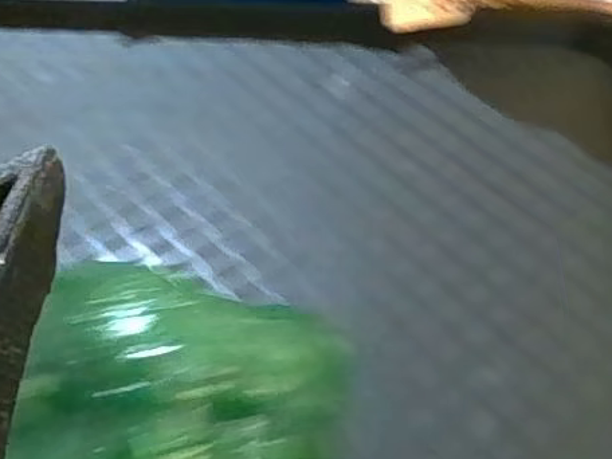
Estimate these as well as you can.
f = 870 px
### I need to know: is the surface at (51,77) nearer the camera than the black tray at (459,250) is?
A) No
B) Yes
A

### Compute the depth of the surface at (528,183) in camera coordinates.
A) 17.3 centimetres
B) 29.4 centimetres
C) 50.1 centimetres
B

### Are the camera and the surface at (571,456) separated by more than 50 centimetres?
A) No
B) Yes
A

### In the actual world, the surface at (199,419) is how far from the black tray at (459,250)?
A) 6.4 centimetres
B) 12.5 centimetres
B

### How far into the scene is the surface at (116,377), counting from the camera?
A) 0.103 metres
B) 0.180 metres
B

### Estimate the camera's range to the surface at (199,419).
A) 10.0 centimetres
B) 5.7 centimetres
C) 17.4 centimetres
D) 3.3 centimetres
C

